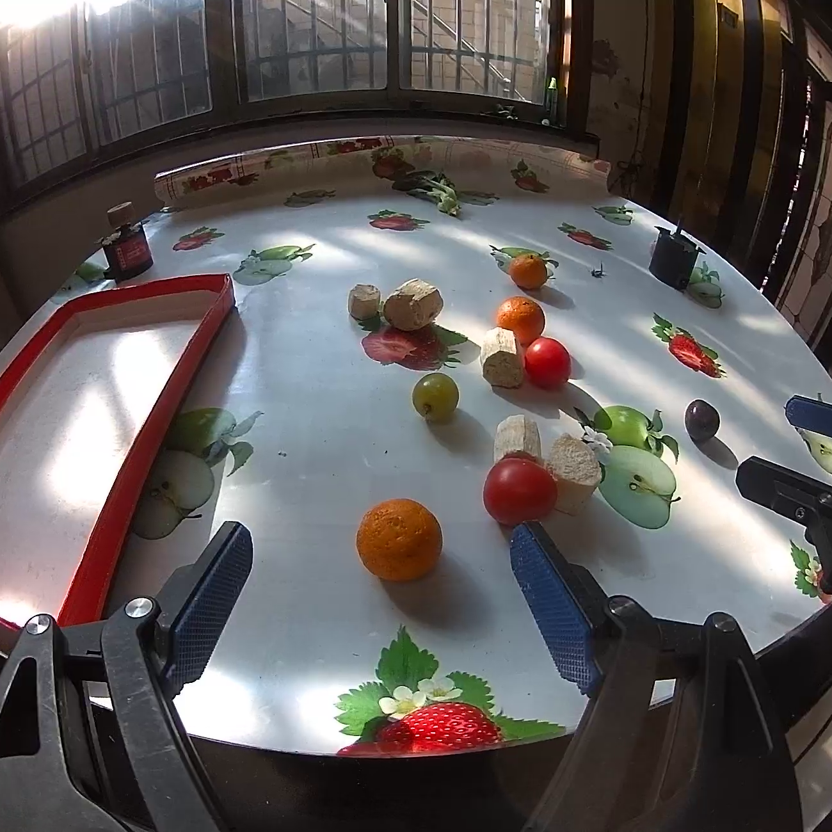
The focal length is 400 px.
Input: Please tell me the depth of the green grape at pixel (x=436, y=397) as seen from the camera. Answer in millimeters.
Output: 211 mm
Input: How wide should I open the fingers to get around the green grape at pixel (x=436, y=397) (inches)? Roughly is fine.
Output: 1 in
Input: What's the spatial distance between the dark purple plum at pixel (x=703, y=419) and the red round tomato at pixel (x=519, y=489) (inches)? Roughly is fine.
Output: 6 in
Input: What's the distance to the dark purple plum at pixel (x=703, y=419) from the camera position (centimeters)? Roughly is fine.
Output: 20 cm
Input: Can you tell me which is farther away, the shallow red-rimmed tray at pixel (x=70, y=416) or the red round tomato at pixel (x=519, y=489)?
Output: The shallow red-rimmed tray
